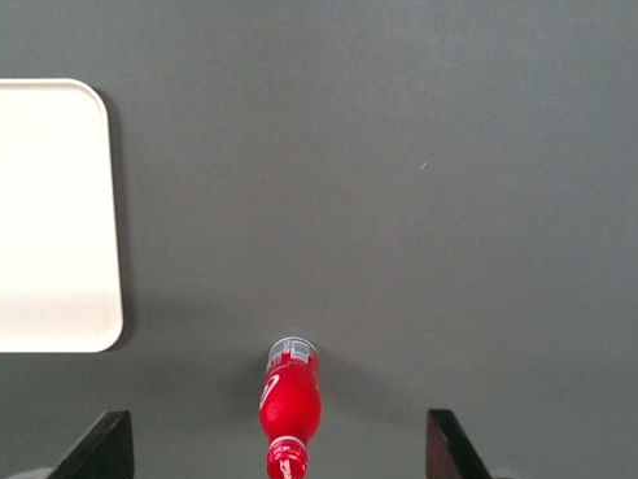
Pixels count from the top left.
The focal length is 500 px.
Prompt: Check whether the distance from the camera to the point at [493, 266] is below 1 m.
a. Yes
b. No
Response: a. Yes

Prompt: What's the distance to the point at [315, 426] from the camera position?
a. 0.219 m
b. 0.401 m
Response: b. 0.401 m

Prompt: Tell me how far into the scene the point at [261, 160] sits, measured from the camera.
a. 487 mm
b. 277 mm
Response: a. 487 mm

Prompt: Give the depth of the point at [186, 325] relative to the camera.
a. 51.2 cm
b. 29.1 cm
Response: a. 51.2 cm

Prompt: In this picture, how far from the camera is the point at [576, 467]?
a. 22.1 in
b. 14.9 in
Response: a. 22.1 in

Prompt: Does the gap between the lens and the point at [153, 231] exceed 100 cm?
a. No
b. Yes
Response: a. No

